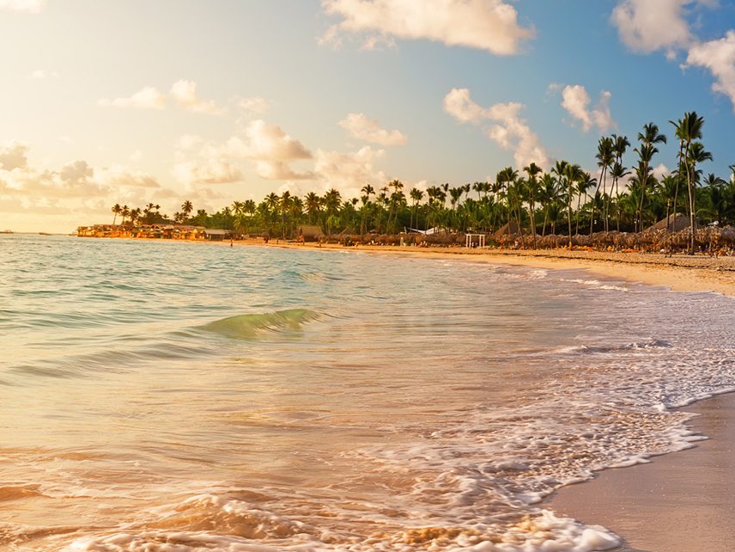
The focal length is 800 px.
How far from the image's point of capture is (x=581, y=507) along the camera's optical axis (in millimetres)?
4654

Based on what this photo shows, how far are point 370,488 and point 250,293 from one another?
2138 centimetres

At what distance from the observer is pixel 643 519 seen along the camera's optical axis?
4399 mm

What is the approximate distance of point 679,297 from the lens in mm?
23405

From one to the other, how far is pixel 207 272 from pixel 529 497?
38357mm

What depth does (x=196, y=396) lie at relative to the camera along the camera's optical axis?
8641mm

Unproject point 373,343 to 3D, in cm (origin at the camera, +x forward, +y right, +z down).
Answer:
(1311, 13, 108)

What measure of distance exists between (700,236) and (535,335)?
206 feet

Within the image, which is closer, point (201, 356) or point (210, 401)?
point (210, 401)

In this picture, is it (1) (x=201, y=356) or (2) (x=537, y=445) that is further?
(1) (x=201, y=356)

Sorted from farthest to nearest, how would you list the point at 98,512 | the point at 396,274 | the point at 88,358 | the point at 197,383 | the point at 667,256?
the point at 667,256, the point at 396,274, the point at 88,358, the point at 197,383, the point at 98,512

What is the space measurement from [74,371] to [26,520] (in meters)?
6.24

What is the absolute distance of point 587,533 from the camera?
4.16 m

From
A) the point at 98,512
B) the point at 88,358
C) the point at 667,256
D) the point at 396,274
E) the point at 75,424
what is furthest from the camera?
the point at 667,256

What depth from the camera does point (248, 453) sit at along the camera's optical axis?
19.9 feet

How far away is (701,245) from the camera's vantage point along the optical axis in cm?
6978

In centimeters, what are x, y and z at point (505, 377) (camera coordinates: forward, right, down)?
(934, 162, 117)

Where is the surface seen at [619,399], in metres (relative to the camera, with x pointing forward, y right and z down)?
(7.87, 2.50, 1.21)

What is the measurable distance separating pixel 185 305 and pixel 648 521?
17.9 meters

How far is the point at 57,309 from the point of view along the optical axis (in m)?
19.1

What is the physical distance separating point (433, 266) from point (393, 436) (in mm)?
52484

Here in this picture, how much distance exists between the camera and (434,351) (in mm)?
11831

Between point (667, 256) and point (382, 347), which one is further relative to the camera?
point (667, 256)
